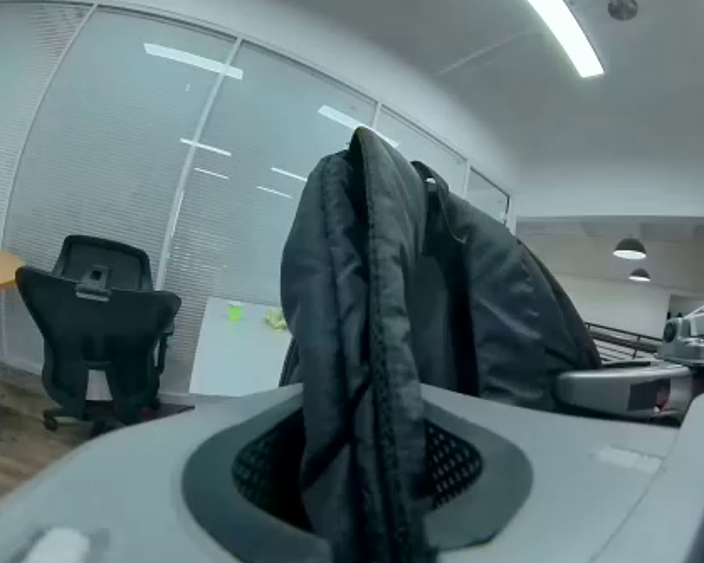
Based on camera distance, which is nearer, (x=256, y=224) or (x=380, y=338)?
(x=380, y=338)

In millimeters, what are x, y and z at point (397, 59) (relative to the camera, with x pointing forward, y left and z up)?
(1636, -389, 1817)

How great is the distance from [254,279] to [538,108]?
133.32 inches

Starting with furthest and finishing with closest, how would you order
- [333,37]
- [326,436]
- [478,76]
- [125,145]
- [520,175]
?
[520,175], [478,76], [333,37], [125,145], [326,436]

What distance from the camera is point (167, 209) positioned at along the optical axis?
45.73 inches

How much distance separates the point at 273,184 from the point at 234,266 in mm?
548

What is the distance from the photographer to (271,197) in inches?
56.27

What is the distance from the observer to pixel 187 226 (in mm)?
1239

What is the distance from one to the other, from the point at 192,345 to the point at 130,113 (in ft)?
4.587

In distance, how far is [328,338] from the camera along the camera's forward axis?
0.302 ft

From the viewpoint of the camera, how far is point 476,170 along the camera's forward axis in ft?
7.392

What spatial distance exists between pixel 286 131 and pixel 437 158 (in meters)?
1.324

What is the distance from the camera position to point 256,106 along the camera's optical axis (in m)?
1.272

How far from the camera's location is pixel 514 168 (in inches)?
101.47

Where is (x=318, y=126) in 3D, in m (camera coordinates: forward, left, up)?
(1.476, 0.217, 1.011)

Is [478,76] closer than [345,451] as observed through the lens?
No

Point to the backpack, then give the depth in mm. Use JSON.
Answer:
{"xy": [375, 392], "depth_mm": 88}

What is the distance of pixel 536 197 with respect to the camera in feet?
8.099
